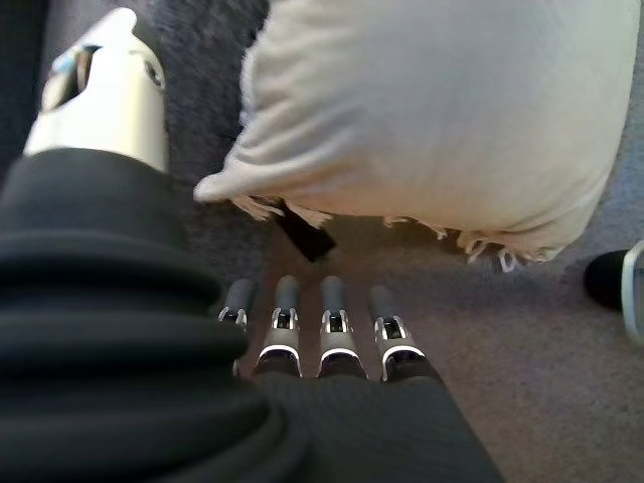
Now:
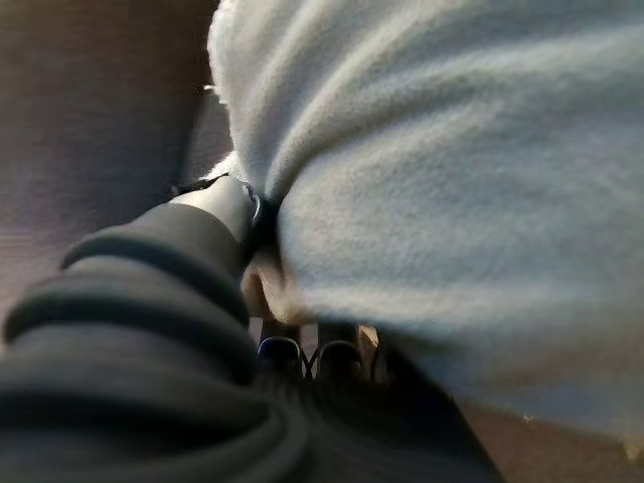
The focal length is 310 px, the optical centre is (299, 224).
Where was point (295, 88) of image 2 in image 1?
out of view
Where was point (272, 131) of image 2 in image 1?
out of view
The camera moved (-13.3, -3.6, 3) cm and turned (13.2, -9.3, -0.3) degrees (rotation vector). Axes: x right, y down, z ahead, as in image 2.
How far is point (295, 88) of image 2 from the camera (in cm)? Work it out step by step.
In image 1: out of view, so can't triangulate
Estimated depth ≈ 8.6 cm
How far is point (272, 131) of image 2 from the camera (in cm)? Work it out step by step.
In image 1: out of view, so can't triangulate
Estimated depth ≈ 9.7 cm
